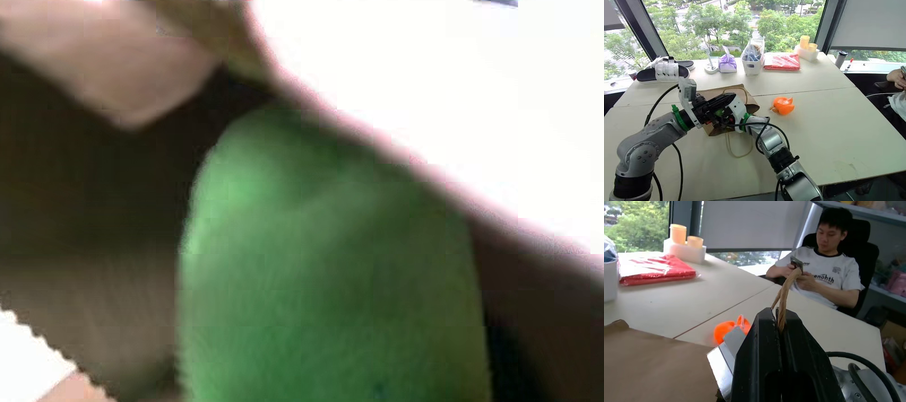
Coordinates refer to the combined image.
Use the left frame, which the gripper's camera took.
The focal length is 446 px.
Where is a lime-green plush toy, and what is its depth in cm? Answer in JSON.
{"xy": [330, 315], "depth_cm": 6.0}
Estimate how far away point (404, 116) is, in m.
0.09
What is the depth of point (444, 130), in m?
0.09
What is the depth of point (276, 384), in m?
0.06
